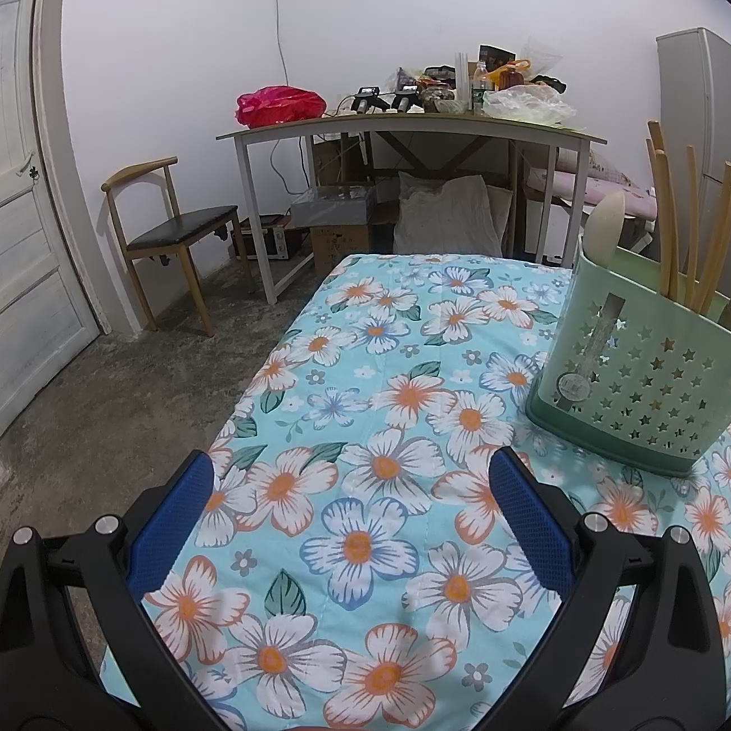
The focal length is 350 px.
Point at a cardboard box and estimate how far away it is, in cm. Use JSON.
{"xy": [333, 242], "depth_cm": 128.1}
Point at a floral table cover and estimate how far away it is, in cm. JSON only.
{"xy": [351, 580], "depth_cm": 16.7}
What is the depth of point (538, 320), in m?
0.325
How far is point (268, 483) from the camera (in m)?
0.219
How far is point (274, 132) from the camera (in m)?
0.920
